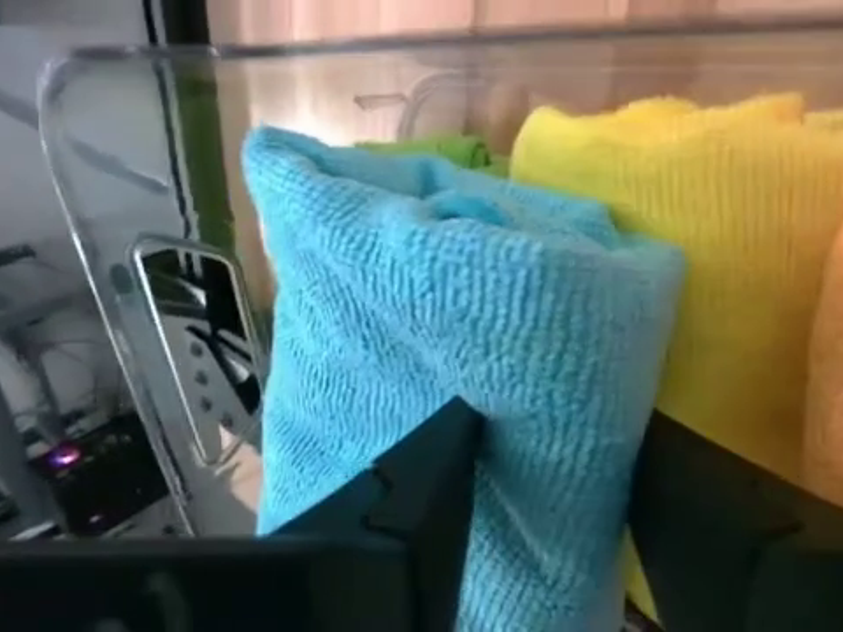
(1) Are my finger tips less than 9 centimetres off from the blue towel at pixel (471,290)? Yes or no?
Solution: Yes.
